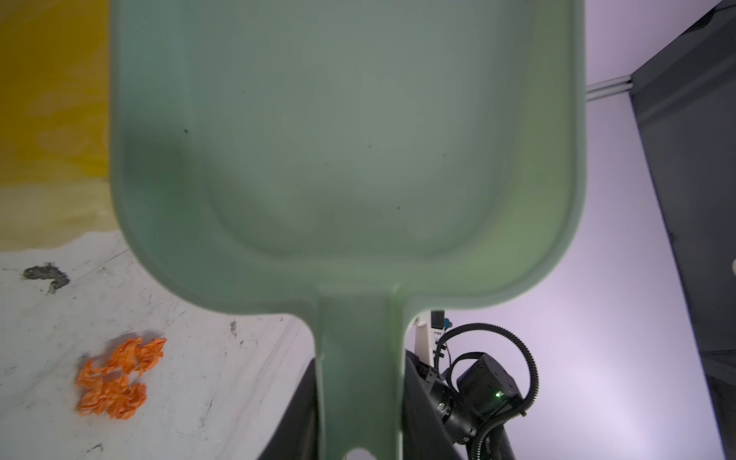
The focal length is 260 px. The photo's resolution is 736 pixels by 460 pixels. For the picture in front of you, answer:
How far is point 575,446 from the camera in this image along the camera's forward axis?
68.6 cm

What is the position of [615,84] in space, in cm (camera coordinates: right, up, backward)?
(69.8, 36.3, -71.0)

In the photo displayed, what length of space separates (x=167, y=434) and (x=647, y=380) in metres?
1.026

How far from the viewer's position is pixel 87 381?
0.254 m

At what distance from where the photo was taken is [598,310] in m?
0.686

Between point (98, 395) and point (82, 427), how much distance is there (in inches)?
1.10

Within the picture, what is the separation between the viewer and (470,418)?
0.375 meters

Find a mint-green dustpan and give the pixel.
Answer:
[346,139]

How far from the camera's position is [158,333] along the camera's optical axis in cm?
33.4

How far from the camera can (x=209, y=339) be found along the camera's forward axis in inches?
16.04

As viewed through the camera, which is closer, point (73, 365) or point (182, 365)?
point (73, 365)

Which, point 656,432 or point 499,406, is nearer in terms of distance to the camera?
point 499,406

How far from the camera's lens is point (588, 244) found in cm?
70.1

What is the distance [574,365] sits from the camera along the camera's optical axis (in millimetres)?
694

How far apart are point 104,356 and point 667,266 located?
1118 millimetres

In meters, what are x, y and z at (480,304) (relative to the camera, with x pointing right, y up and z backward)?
(0.033, -0.021, -0.073)

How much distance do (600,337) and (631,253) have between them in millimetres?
223

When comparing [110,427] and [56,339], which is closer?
[56,339]
